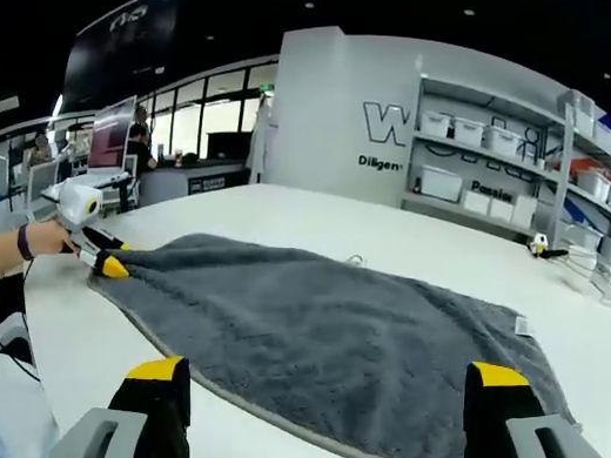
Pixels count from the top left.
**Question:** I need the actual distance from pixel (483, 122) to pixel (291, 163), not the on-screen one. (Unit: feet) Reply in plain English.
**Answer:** The direct distance between pixel (483, 122) and pixel (291, 163) works out to 7 ft.

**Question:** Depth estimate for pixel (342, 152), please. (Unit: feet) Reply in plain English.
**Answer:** The image puts pixel (342, 152) at a depth of 9 ft.

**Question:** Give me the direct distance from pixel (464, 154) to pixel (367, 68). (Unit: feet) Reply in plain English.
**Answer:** The actual distance between pixel (464, 154) and pixel (367, 68) is close to 5 ft.

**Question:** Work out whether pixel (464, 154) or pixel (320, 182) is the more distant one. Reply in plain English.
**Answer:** In this photo, of pixel (464, 154) and pixel (320, 182), the more distant one is pixel (320, 182).

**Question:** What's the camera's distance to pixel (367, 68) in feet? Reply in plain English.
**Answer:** In camera coordinates, pixel (367, 68) has a depth of 8 ft.

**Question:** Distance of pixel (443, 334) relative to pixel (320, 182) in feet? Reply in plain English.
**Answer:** In the real scene, pixel (320, 182) and pixel (443, 334) are separated by 9 ft, point to point.

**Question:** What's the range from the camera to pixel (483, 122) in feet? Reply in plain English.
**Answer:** The depth at pixel (483, 122) is 6 ft.

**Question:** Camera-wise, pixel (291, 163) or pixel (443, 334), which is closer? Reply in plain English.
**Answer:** Weighing pixel (291, 163) against pixel (443, 334) for camera distance, the nearer is pixel (443, 334).

